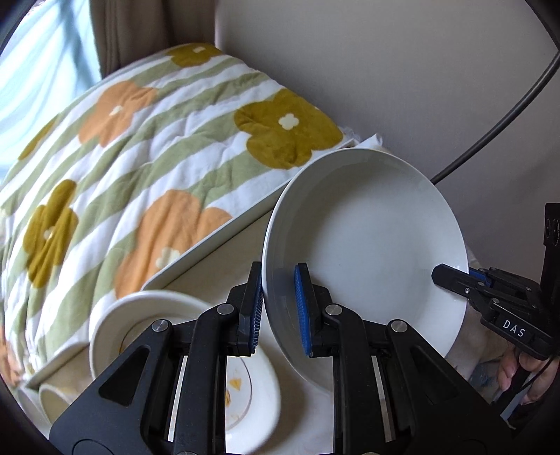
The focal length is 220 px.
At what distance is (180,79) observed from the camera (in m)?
0.55

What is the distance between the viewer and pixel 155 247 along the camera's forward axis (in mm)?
368

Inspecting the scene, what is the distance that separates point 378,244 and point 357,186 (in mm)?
47

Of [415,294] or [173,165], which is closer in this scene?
[415,294]

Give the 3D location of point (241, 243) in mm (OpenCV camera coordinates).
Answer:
(-36, 26, 196)

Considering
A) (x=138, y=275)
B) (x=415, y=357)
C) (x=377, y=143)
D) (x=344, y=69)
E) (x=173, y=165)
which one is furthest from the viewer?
(x=344, y=69)

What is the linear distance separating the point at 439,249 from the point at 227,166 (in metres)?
0.42

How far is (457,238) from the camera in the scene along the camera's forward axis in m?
0.14

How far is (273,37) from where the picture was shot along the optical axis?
1.912 ft

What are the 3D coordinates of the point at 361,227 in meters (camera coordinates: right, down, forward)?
(0.060, 0.009, 0.151)

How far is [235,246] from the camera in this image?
195 millimetres

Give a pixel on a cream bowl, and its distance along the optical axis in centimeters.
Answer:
[116, 315], 13.8 centimeters

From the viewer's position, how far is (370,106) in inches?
20.87

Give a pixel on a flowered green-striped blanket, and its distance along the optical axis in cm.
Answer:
[140, 158], 43.1 cm

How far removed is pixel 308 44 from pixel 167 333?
75.1 cm

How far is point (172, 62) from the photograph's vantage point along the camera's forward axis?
1.868 ft

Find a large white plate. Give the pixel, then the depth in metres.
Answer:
(371, 242), 0.151 metres

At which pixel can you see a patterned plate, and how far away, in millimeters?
(252, 392), 152 millimeters

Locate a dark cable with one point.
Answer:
(500, 126)

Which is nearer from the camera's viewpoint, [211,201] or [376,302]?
[376,302]

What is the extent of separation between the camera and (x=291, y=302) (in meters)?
0.12

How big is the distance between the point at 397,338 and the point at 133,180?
529mm
